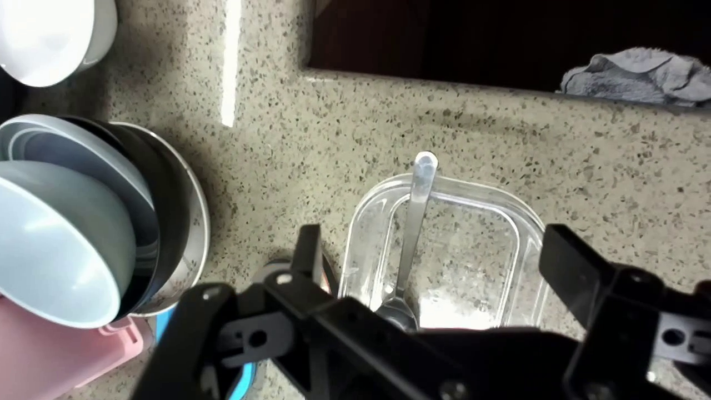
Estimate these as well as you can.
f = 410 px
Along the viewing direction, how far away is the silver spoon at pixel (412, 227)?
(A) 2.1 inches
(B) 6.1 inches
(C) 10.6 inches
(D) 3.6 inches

C

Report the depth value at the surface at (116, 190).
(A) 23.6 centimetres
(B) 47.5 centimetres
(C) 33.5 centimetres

C

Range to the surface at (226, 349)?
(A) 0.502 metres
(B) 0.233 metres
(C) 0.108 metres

C

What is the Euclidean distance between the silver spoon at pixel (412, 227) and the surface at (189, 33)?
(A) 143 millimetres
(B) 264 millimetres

B

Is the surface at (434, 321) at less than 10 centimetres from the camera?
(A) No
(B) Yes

A

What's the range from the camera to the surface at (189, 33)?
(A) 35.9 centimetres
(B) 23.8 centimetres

A

